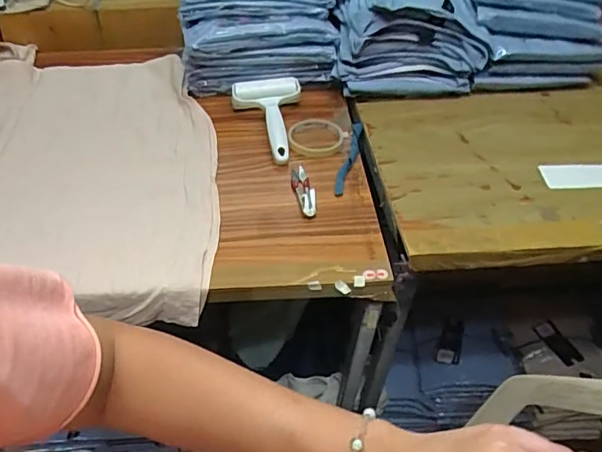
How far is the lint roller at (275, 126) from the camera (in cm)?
80.8
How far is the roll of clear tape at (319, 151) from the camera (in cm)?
79.3
